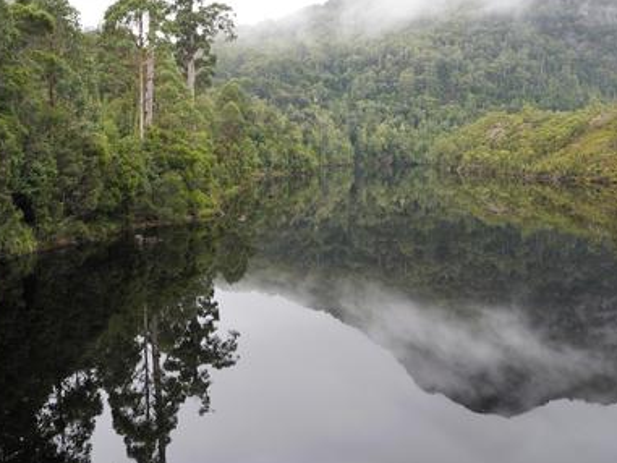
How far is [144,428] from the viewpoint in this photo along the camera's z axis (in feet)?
46.3

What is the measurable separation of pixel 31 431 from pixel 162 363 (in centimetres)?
449

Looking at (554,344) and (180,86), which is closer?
(554,344)

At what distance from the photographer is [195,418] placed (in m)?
14.7

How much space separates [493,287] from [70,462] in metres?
22.0

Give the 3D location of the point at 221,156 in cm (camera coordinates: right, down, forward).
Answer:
(-921, -807, 6423)

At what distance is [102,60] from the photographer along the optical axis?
176 ft

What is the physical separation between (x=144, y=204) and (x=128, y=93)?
17.1 m

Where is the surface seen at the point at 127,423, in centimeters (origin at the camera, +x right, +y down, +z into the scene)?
(-404, 427, 1426)

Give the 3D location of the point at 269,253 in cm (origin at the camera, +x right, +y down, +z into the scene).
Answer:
(-234, 128, 3751)

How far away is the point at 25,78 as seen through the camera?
96.2 ft

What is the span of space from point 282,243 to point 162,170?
9.26 meters

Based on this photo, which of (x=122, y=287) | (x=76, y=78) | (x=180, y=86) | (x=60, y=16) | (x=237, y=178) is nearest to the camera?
(x=122, y=287)

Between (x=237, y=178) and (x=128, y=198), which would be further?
(x=237, y=178)

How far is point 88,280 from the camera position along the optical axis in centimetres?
2646

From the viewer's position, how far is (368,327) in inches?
917

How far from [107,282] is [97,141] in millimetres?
9352

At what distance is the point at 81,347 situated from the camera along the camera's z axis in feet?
62.3

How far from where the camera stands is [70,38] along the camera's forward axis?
43971 mm

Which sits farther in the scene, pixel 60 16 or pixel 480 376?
pixel 60 16

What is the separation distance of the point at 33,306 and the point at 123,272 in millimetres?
5779

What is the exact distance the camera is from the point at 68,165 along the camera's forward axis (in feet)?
99.3

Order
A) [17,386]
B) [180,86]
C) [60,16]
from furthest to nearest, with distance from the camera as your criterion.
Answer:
[180,86] > [60,16] > [17,386]
